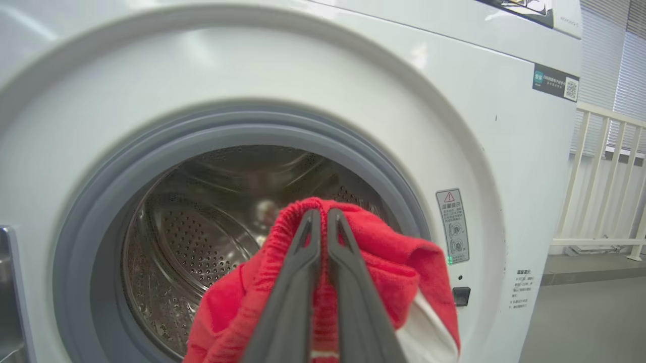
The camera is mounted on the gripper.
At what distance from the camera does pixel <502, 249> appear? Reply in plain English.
Roughly 22.5 cm.
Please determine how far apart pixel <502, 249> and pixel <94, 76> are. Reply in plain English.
Roughly 36.0 cm.
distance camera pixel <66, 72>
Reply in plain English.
15.4 cm from the camera.
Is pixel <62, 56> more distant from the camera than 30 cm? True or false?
False.
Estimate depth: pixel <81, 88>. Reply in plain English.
I'd say 15.8 cm.
